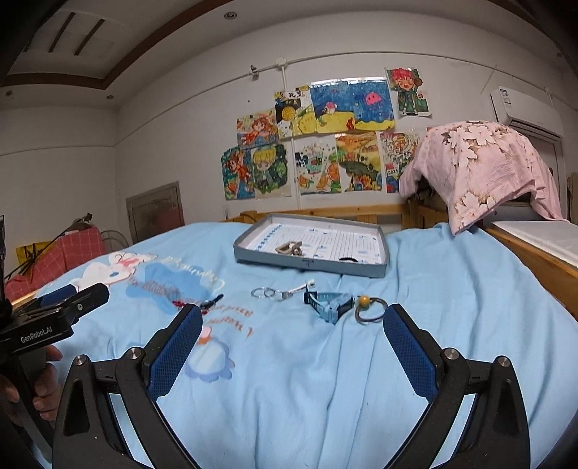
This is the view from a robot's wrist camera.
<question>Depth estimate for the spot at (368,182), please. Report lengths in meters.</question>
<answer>1.240 meters</answer>
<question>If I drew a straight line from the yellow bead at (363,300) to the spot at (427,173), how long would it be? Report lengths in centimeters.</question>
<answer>57.8 centimeters</answer>
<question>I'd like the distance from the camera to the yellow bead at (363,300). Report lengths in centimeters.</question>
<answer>32.5 centimeters</answer>
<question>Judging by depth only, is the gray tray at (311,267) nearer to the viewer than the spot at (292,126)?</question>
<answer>Yes</answer>
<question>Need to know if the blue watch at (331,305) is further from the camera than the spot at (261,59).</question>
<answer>No</answer>
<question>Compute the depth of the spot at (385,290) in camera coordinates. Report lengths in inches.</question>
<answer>13.6 inches</answer>
